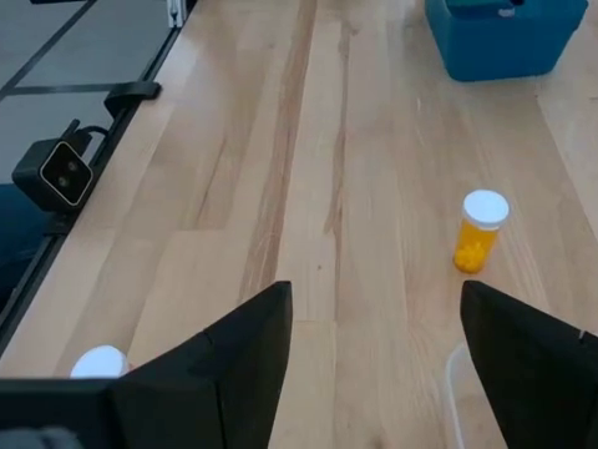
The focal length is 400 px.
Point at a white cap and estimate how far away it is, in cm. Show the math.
Location: (486, 207)
Endpoints: (462, 209), (508, 209)
Apparent size = 508 - 462 = 46 px
Real size ~ 2.7 cm
Depth = focal length * real size / apparent size = 400 * 2.7 / 46 = 23.5 cm
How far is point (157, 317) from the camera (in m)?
0.28
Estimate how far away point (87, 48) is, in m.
2.33
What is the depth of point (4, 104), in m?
2.04
